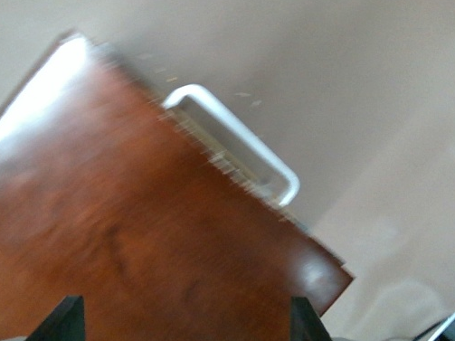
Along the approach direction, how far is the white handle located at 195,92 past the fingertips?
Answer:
The white handle located at 195,92 is 22.4cm ahead.
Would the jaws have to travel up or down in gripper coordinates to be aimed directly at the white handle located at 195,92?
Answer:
Move up.
